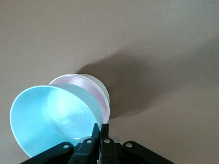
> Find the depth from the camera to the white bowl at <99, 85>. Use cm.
23.3 cm or so.
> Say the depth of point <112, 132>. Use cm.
Roughly 28.1 cm.
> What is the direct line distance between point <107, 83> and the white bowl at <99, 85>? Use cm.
Roughly 2.5 cm in a straight line.
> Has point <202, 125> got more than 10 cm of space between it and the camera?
Yes.
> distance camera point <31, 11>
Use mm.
Around 249 mm.
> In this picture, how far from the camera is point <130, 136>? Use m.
Close to 0.277 m.
